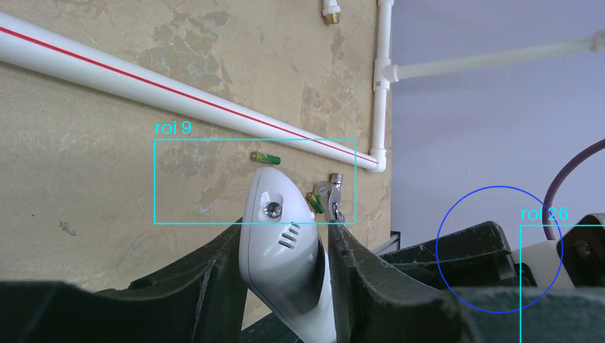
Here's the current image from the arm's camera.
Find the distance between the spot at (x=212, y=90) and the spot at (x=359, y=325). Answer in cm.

27.9 cm

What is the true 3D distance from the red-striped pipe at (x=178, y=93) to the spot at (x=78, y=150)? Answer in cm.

7.9 cm

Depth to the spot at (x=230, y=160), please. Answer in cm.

31.9 cm

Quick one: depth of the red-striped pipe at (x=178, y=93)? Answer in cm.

24.0 cm

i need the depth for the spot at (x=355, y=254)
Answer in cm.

9.8 cm

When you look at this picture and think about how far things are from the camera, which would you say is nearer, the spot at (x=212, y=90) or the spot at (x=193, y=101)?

the spot at (x=193, y=101)

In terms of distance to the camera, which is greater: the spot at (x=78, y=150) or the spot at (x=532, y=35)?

the spot at (x=532, y=35)

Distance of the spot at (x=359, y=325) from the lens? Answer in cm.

6.7 cm

